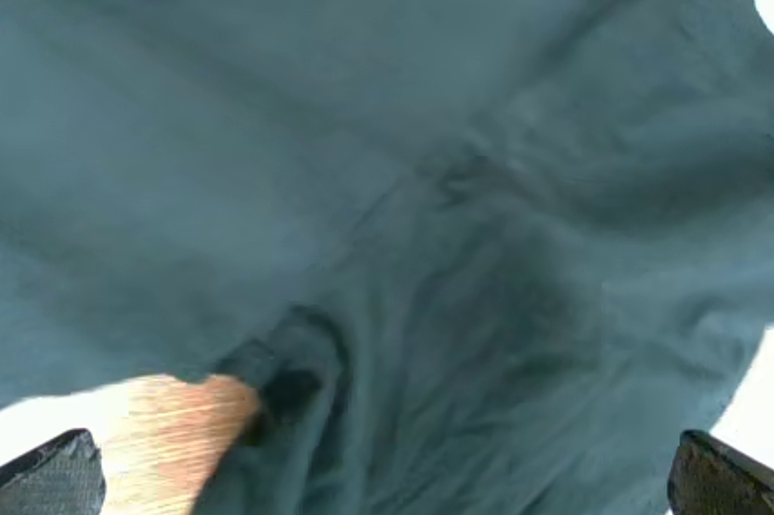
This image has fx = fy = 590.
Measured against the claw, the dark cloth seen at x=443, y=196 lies right.
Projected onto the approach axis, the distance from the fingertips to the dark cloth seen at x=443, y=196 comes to 171 mm.
